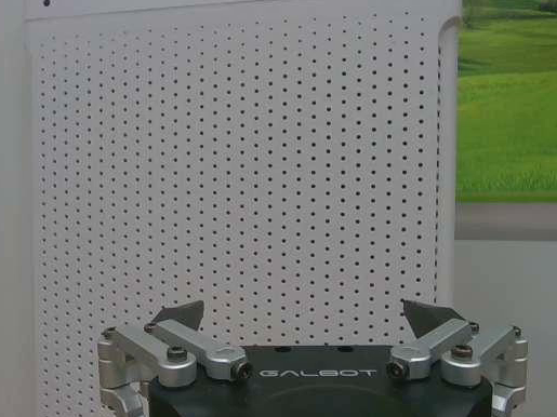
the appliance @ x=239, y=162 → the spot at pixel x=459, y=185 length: 25 inches
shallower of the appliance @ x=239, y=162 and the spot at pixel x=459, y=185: the appliance @ x=239, y=162
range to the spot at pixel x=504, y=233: 37 inches
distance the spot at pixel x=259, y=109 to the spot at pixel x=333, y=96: 3 inches
